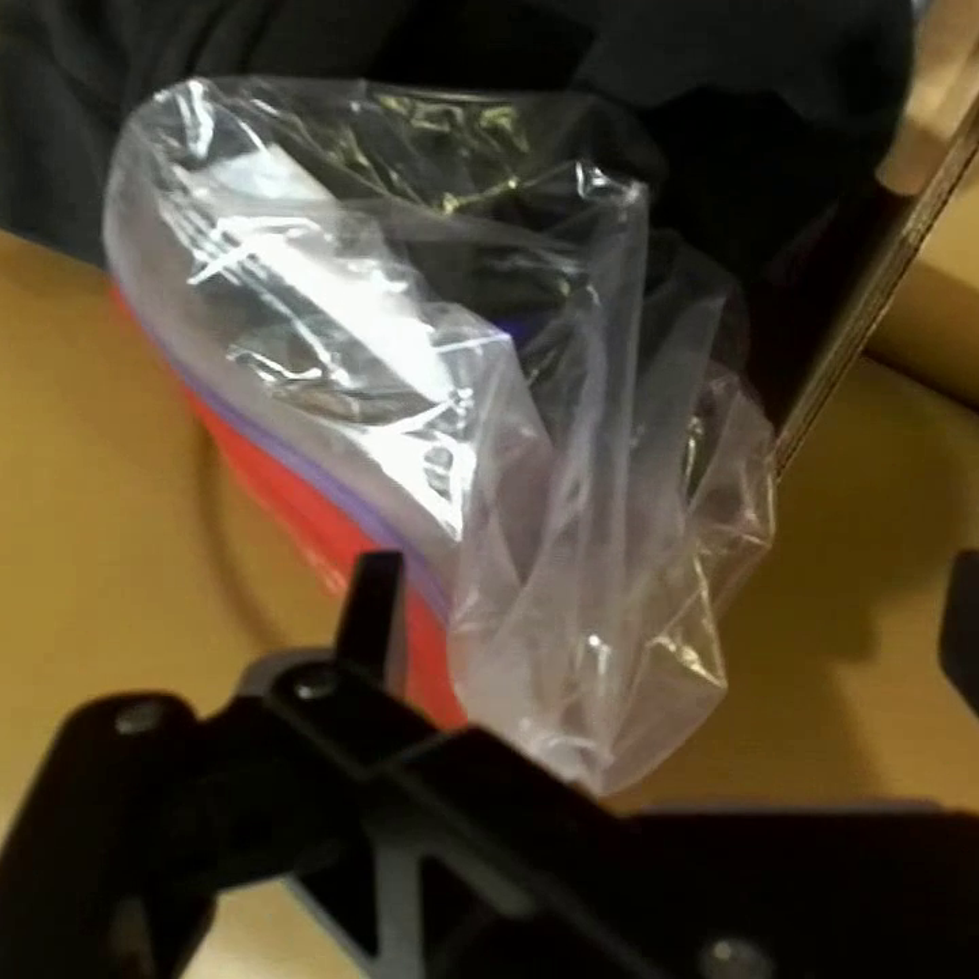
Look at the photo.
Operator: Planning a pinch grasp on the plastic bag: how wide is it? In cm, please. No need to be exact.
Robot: My estimate is 12 centimetres.
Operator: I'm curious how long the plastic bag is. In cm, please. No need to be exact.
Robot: 19 centimetres or so.
